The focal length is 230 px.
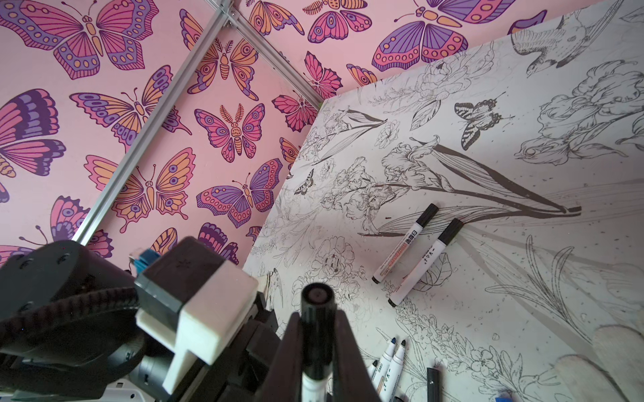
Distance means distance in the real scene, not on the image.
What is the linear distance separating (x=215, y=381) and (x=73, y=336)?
0.085 meters

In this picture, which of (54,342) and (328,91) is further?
(328,91)

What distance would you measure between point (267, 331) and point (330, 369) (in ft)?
0.271

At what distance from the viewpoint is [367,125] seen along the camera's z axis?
54.3 cm

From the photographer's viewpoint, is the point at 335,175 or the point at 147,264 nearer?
the point at 147,264

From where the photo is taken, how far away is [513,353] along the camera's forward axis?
0.213m

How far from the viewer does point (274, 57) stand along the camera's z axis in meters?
0.730

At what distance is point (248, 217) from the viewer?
0.783 metres

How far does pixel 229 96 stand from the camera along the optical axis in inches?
27.52

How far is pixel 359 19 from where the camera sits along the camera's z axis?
49.4 centimetres

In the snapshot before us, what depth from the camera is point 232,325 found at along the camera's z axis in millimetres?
100

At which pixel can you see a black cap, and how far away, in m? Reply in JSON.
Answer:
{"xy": [316, 314], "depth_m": 0.079}

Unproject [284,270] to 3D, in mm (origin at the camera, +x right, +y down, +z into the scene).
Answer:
(-75, 163, 538)

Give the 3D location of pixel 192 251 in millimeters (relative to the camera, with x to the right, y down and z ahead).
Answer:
(-61, 25, 111)

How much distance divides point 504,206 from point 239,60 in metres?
0.748

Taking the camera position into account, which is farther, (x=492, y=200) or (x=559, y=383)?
(x=492, y=200)

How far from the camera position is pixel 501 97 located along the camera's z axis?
330mm

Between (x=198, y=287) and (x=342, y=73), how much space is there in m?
0.693
